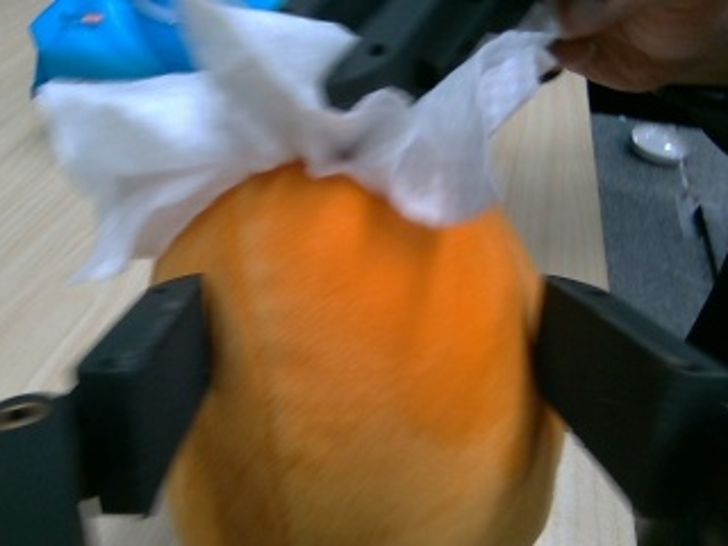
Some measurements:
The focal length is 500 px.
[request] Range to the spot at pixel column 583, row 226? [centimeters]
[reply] 27.8 centimeters
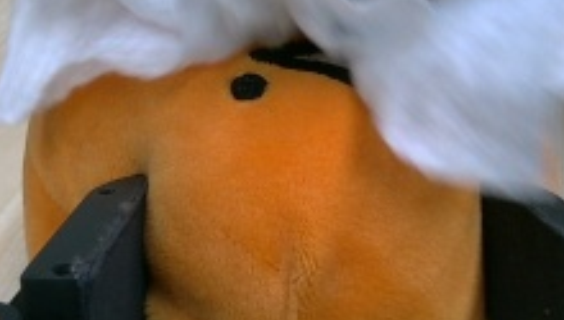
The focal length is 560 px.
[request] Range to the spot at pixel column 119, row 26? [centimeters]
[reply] 9.8 centimeters
